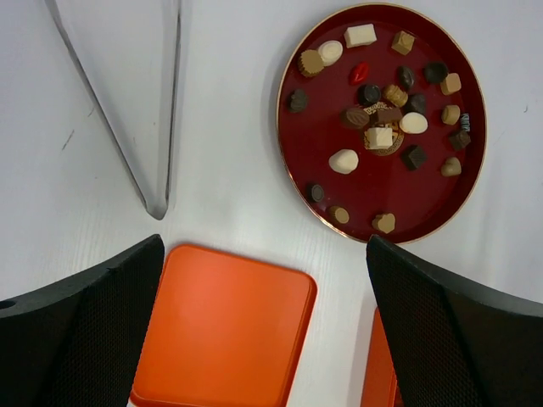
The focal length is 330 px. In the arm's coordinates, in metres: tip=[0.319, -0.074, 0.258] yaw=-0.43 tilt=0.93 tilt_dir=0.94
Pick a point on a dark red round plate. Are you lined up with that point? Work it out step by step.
Dark red round plate: at (422, 198)
Where the gripper would land, going straight down: (211, 226)
Gap right in the image ≈ 0.286 m
Gap up in the image ≈ 0.034 m
Image right, in the arm's axes = (cos(yaw), sin(yaw)) = (cos(-0.43), sin(-0.43)) = (0.909, -0.417)
Image up, in the arm's axes = (-sin(yaw), cos(yaw)) = (0.417, 0.909)
Move = gap right × image right + gap up × image up = 0.286 × (0.909, -0.417) + 0.034 × (0.417, 0.909) = (0.274, -0.088) m
Goal = tip + move = (0.319, -0.074) + (0.274, -0.088) = (0.593, -0.162) m
Length of the move = √(0.274² + (-0.088)²) = 0.288 m
Lined up (within 0.02 m)? 0.288 ≥ 0.02, so no
